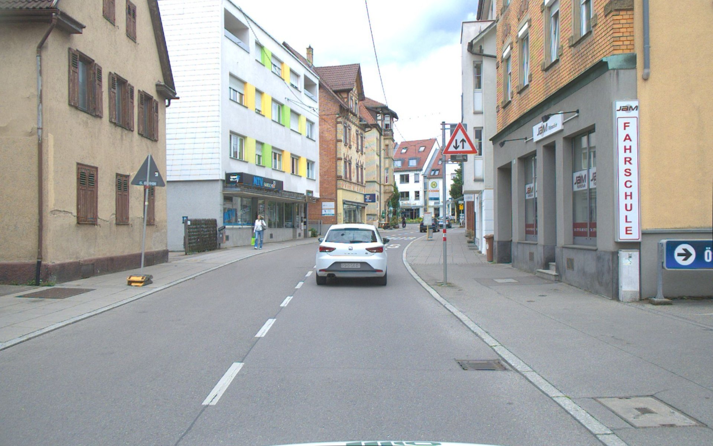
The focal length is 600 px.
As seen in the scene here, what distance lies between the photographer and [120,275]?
54.7 ft

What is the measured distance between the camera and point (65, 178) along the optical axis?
14.3 m

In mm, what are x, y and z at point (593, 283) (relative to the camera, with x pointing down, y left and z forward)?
(1252, -4738, 12260)

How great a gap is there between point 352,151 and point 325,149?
15.6ft

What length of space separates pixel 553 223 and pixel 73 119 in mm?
12280

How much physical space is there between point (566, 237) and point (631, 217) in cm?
293

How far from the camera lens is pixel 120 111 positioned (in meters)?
18.0

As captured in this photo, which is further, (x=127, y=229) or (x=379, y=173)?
(x=379, y=173)

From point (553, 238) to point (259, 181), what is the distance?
70.0ft

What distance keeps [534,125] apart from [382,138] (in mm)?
60632

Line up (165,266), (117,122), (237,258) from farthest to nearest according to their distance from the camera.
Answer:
(237,258) → (165,266) → (117,122)

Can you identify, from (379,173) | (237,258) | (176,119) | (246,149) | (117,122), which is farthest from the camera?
(379,173)

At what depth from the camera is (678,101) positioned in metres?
11.2

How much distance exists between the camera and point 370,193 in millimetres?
72013

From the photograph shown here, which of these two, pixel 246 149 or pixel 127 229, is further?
pixel 246 149

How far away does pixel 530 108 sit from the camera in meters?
17.0

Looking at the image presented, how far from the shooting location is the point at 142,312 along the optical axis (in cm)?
1034

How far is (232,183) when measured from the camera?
3170cm

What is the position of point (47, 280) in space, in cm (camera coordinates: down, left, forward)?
(130, 708, 1347)

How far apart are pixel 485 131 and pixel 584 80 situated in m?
12.7

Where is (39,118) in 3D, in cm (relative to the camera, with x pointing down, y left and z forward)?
(-218, 729, 1354)

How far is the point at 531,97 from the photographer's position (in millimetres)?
16940

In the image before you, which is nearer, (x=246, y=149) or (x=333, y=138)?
(x=246, y=149)
